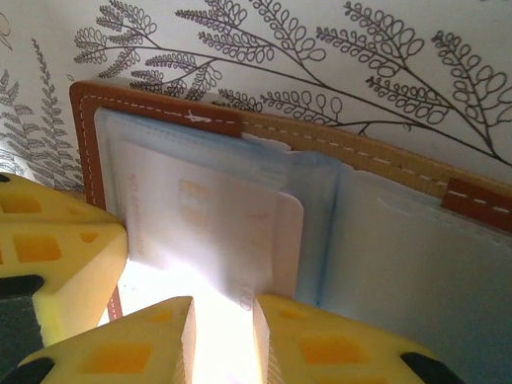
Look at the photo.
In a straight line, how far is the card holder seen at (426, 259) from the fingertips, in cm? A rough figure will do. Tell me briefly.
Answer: Right now, the card holder seen at (426, 259) is 5 cm from the gripper tips.
